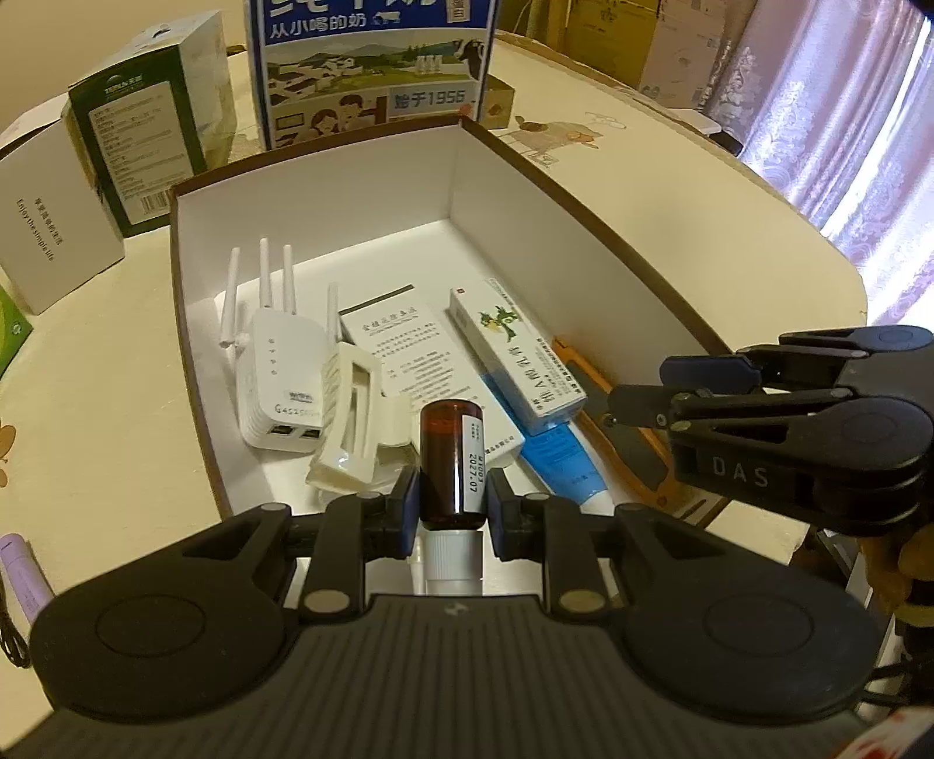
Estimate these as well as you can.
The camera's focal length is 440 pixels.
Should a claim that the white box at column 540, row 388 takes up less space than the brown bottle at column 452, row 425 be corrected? yes
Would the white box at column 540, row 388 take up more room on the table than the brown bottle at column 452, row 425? yes
